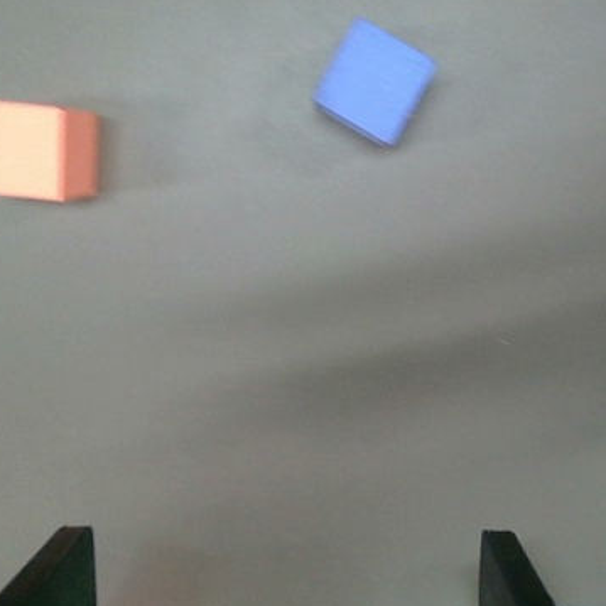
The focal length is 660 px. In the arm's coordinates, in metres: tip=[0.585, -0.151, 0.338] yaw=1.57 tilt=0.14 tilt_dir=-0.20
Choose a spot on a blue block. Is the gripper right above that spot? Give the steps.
Blue block: pixel (372, 86)
Where the gripper would land: (329, 278)
Offset right in the picture ~ 0.031 m
Offset up in the picture ~ 0.135 m
Picture right, in the arm's axes = (cos(yaw), sin(yaw)) = (cos(1.57), sin(1.57)) = (0.001, 1.000)
Picture up, in the arm's axes = (-sin(yaw), cos(yaw)) = (-1.000, 0.001)
Move = offset right * picture right + offset up * picture up = 0.031 * (0.001, 1.000) + 0.135 * (-1.000, 0.001) = (-0.135, 0.031) m
New position = tip + move = (0.585, -0.151) + (-0.135, 0.031) = (0.450, -0.120) m
Length of the move = sqrt((-0.135)**2 + 0.031**2) = 0.139 m
Lined up (within 0.02 m)? 0.139 >= 0.02, so no
